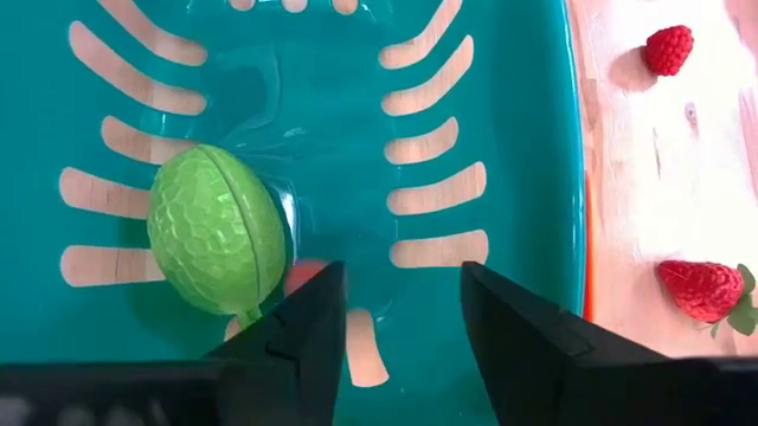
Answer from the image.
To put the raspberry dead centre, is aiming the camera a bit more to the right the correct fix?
Yes

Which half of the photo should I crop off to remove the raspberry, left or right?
Right

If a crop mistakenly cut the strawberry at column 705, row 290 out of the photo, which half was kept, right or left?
Left

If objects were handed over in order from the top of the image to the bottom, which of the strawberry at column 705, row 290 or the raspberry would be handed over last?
The strawberry

